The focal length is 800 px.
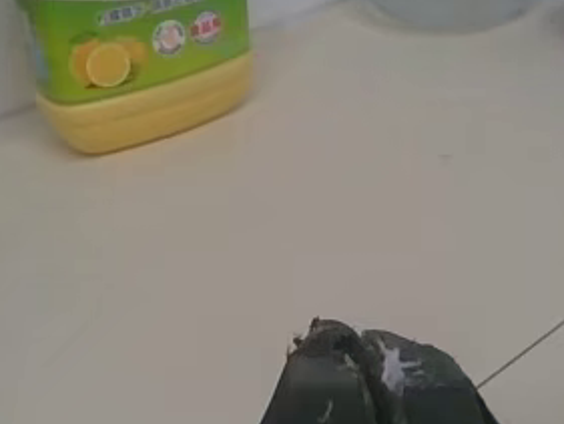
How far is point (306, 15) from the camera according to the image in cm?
71.2

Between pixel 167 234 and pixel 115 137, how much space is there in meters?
0.098

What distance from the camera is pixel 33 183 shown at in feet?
1.616

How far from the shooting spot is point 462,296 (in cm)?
38.3

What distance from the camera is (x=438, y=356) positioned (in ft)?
0.270

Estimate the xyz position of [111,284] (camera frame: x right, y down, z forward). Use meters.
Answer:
(-0.088, 0.037, 0.407)

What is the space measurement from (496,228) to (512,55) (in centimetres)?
24.0

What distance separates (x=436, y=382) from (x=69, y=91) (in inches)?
17.35

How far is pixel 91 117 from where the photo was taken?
49.5 centimetres

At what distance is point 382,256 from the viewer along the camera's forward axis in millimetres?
415

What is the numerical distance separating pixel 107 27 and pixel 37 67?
5.4 centimetres

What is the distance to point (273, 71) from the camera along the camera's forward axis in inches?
24.24

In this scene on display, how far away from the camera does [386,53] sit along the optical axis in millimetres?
635

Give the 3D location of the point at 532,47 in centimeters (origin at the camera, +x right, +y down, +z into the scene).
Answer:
(19.6, -12.8, 63.1)

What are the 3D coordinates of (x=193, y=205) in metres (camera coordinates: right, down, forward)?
(-0.052, -0.003, 0.464)

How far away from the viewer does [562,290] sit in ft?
1.255
